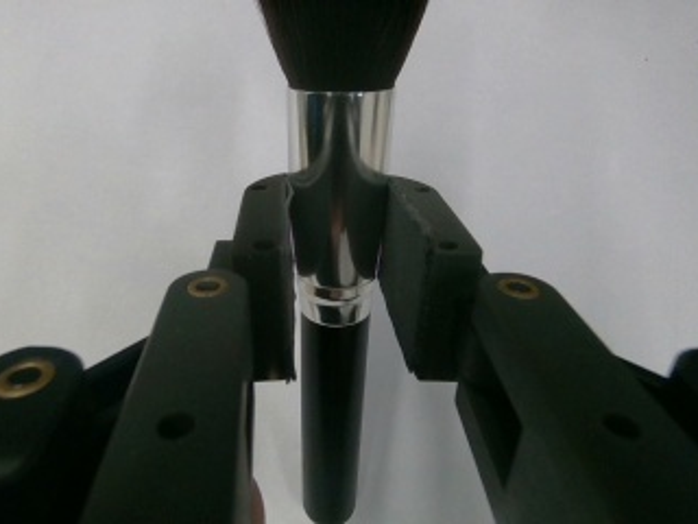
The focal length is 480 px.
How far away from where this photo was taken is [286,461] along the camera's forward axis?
0.519ft

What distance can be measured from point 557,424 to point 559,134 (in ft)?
0.543

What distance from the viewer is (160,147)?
0.188m

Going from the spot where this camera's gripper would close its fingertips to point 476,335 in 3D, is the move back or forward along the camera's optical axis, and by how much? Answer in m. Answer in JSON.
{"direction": "back", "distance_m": 0.026}

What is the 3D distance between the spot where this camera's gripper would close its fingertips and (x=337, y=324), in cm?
1.9

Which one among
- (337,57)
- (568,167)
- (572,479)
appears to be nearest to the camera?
(572,479)

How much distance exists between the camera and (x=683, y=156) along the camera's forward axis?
19.3 cm

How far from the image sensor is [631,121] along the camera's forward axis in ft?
0.644

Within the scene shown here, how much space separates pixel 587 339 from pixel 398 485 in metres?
0.110

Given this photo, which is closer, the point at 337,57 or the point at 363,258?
the point at 337,57

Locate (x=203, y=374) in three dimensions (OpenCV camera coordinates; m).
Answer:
(-0.018, 0.014, 0.059)

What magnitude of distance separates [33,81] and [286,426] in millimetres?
182

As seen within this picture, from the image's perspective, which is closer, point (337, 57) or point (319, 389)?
point (337, 57)

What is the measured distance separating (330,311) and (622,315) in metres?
0.121

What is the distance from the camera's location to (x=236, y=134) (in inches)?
7.50

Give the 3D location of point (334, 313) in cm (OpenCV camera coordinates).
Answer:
(-0.4, 1.2, 10.9)

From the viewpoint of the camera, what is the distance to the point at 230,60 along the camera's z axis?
20.0cm

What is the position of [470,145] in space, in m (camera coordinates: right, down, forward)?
(0.047, -0.046, 0.191)

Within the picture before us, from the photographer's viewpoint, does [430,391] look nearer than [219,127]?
Yes

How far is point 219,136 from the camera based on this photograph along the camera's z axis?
0.623 feet

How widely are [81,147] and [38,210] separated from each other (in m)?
0.031

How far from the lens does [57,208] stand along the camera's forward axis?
7.08 inches

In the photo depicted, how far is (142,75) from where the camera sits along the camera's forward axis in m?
0.197

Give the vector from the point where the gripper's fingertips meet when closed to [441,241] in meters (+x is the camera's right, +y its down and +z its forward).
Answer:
(0.021, 0.001, -0.022)

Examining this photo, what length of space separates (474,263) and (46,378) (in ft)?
0.223

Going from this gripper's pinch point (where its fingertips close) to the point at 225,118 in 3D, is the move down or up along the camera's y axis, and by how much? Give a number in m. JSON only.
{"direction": "up", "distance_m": 0.055}

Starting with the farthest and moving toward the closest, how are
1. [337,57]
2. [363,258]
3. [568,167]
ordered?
[568,167]
[363,258]
[337,57]
